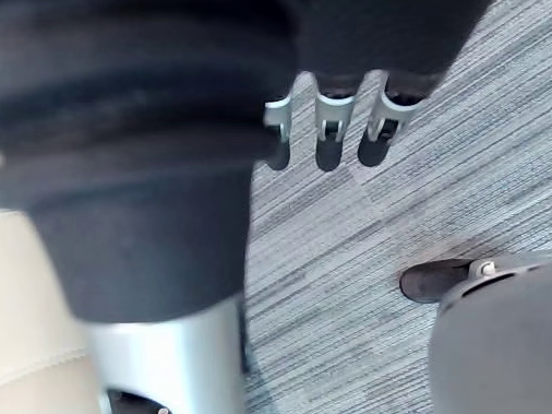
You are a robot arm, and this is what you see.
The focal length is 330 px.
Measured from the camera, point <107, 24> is 0.04 m away.
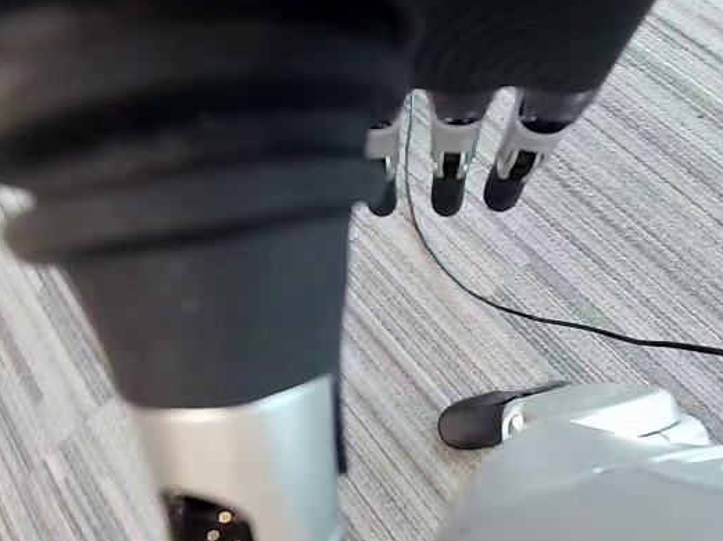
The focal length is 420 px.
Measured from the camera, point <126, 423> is 0.67 m away.
